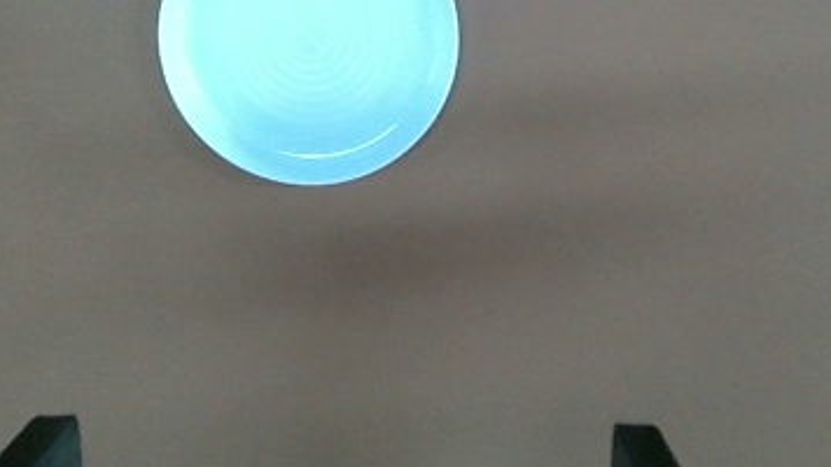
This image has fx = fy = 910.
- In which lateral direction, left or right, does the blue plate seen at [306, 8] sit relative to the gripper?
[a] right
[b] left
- [b]
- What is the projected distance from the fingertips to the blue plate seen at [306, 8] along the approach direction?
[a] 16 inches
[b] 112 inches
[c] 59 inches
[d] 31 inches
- [a]
